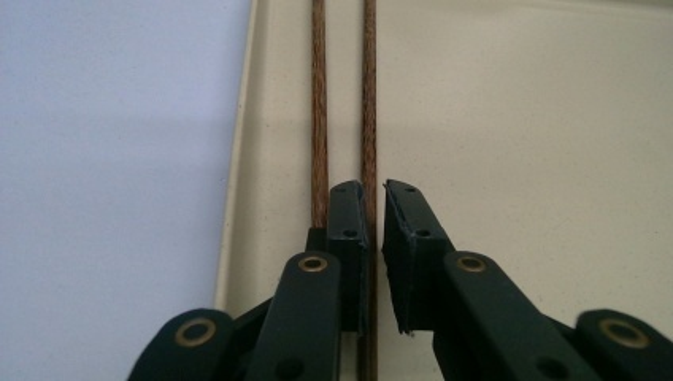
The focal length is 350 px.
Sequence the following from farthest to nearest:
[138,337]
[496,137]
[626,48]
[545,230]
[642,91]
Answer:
[626,48] > [642,91] > [496,137] > [545,230] > [138,337]

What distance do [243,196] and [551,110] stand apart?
153mm

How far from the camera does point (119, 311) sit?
0.313 feet

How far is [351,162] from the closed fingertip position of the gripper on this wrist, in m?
0.023

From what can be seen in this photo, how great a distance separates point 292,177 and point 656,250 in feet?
0.473

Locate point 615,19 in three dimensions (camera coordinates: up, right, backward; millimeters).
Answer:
(115, 187, -231)

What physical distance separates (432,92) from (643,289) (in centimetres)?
11.3

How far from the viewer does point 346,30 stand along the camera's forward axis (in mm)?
182

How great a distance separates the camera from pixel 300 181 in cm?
12.8

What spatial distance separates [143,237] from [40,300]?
0.097 feet

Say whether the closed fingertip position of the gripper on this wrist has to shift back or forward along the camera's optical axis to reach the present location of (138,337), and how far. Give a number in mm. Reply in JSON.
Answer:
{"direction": "back", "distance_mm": 21}

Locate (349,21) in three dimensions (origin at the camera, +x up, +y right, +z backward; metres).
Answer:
(0.092, 0.007, -0.187)

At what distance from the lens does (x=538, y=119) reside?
0.164m

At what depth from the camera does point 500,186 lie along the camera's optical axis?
140mm

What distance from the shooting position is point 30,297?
94 mm

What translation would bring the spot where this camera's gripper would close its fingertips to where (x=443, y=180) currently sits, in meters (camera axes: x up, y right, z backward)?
(0.012, 0.033, -0.024)

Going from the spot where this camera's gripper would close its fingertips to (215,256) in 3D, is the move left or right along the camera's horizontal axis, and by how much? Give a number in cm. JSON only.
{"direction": "left", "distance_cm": 4.8}

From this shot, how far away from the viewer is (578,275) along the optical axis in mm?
123

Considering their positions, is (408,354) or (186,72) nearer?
(408,354)

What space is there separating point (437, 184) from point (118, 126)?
0.409 ft

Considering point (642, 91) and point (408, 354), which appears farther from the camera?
point (642, 91)

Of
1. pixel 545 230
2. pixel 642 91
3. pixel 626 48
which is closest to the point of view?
pixel 545 230

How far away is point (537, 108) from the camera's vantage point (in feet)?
0.555

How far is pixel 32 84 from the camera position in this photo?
136 millimetres

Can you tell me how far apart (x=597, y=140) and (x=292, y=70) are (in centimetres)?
14.8

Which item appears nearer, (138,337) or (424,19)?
(138,337)

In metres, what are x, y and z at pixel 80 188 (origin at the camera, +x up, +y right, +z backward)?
(0.001, -0.086, -0.114)
